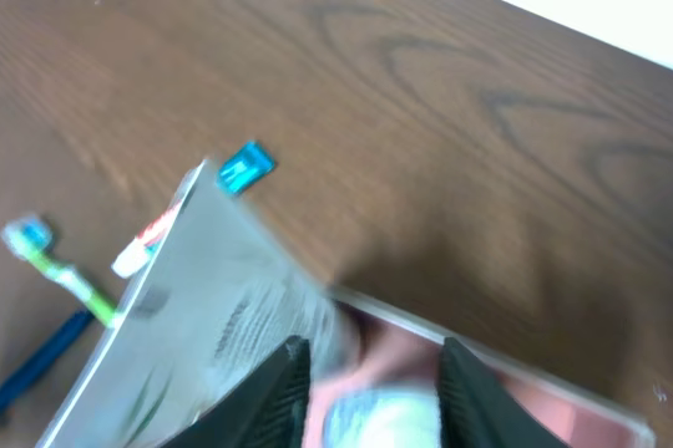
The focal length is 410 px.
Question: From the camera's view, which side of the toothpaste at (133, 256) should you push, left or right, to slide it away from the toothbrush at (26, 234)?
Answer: left

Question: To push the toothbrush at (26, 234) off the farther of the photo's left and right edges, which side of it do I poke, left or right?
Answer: left

